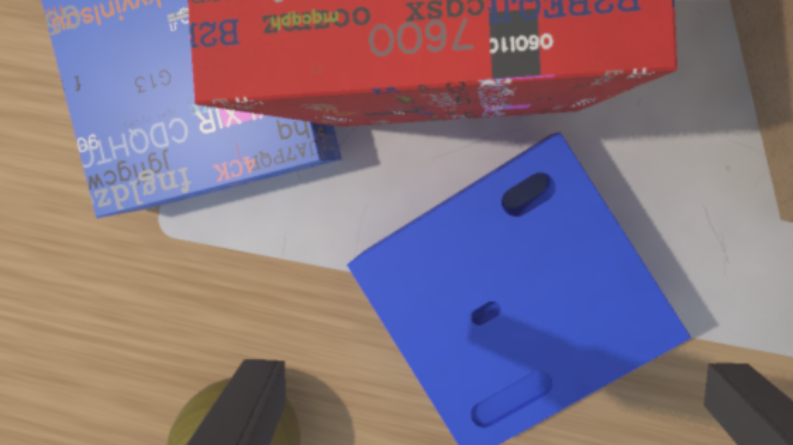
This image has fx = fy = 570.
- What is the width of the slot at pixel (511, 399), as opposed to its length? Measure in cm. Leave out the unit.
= 1.1
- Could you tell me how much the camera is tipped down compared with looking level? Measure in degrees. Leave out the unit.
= 78
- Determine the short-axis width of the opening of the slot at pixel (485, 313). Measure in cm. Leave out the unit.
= 0.7
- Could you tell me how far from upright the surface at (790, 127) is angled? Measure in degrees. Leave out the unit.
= 0
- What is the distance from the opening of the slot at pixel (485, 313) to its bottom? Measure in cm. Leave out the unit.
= 0.9
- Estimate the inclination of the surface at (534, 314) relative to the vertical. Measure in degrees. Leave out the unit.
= 90
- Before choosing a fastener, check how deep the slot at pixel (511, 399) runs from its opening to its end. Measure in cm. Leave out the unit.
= 0.4
